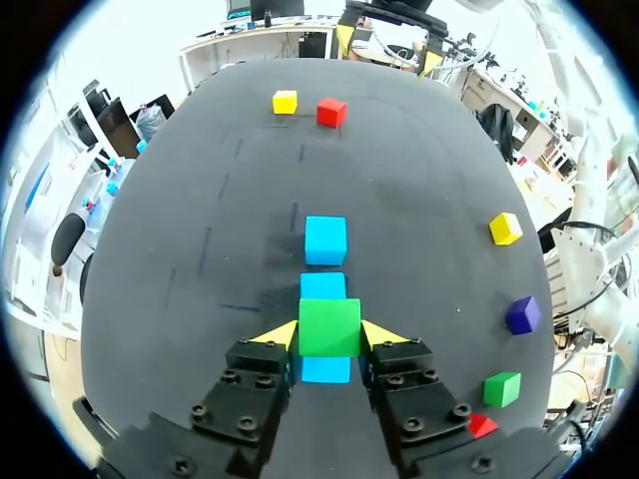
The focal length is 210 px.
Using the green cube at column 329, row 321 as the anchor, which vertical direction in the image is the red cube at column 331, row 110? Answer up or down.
Up.
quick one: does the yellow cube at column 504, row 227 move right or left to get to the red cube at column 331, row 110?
Left.
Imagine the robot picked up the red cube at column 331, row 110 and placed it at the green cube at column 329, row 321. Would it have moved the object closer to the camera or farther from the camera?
Closer.
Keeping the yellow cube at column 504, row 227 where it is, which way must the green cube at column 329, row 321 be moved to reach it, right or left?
Right.
